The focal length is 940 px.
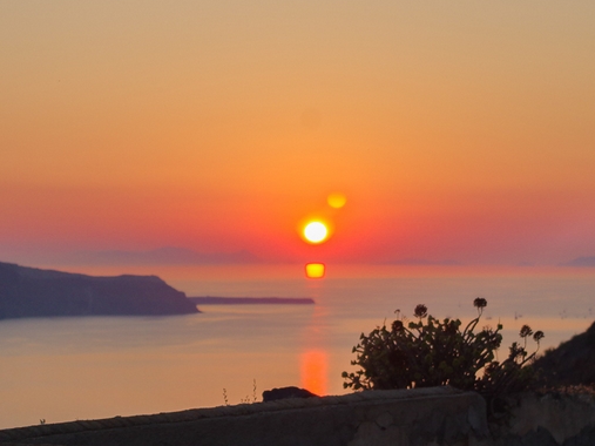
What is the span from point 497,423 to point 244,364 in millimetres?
61162

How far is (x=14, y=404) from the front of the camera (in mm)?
57960

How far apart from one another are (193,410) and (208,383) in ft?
162

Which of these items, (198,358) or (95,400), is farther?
(198,358)

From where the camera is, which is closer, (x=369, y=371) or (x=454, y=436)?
(x=454, y=436)

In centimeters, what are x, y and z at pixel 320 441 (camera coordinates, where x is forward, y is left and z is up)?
(702, -18, -163)

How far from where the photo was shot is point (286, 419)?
6.88 metres

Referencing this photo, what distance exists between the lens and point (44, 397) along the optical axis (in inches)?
2390

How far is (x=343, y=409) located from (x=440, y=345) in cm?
210

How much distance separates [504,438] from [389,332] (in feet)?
5.53

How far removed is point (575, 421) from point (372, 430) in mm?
2622

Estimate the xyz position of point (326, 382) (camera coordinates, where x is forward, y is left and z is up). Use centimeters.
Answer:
(4719, -147, -795)

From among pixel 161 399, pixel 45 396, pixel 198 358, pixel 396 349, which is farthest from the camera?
pixel 198 358

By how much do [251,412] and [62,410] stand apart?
165 feet

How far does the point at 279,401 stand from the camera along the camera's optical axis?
7032mm

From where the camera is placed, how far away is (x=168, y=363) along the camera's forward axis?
75.4 m

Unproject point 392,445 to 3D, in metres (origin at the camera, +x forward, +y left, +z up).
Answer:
(7.33, -0.74, -1.73)

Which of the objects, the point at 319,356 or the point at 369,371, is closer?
the point at 369,371

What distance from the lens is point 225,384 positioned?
177 ft

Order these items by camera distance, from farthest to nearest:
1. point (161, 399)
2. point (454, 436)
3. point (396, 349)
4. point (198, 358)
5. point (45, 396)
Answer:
point (198, 358) → point (45, 396) → point (161, 399) → point (396, 349) → point (454, 436)

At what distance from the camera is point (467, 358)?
8.73m

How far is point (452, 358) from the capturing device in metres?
8.86

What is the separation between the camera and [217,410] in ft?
21.7
